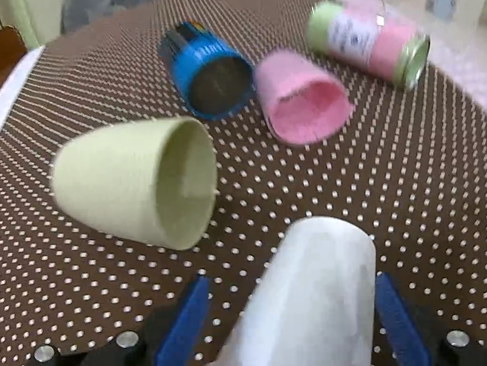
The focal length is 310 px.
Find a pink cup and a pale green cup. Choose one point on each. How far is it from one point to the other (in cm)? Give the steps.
Pink cup: pixel (302, 100), depth ≈ 24.4 cm
Pale green cup: pixel (138, 185), depth ≈ 13.7 cm
Offset in the image plane ≈ 11.2 cm
Depth offset = 24.4 − 13.7 = 10.7 cm
Total distance = √(offset in the image plane² + depth offset²) = √(11.2² + 10.7²) = 15.5 cm
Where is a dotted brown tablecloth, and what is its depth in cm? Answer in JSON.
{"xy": [412, 175], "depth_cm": 23.6}
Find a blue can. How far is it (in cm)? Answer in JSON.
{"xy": [208, 75], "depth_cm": 23.7}
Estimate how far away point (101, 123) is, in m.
0.271
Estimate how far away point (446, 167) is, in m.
0.243
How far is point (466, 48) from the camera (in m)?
2.070
